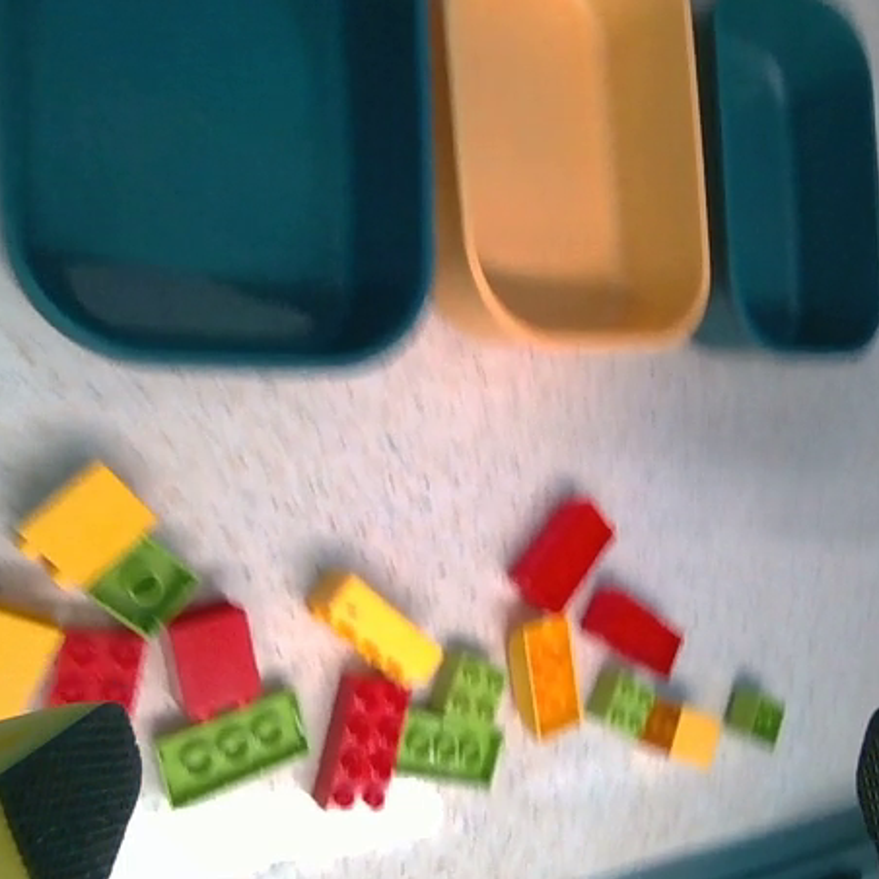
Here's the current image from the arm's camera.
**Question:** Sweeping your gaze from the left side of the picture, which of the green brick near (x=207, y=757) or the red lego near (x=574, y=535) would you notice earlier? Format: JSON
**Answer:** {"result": "the green brick"}

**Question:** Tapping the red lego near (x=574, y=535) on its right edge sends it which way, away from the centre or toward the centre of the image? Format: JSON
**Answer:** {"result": "toward the centre"}

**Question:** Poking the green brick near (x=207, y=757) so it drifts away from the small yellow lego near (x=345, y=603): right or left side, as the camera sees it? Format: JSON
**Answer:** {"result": "right"}

